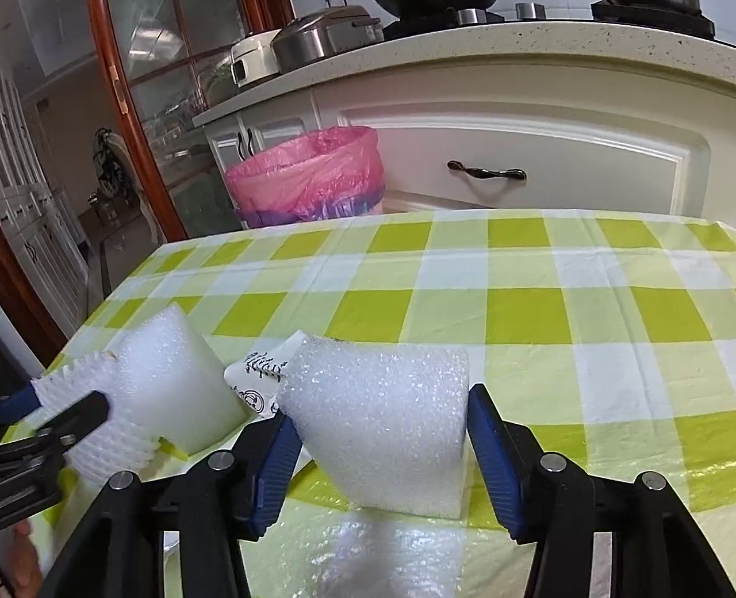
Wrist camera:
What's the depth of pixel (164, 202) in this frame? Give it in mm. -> Roughly 1247 mm.
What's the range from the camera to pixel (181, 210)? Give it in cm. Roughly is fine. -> The depth is 136 cm.
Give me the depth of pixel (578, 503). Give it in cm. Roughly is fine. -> Roughly 6 cm from the viewpoint.
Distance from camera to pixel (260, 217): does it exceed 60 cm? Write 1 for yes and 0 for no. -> 0
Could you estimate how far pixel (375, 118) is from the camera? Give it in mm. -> Depth: 571 mm.
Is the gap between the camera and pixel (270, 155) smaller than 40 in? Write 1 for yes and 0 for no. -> 1
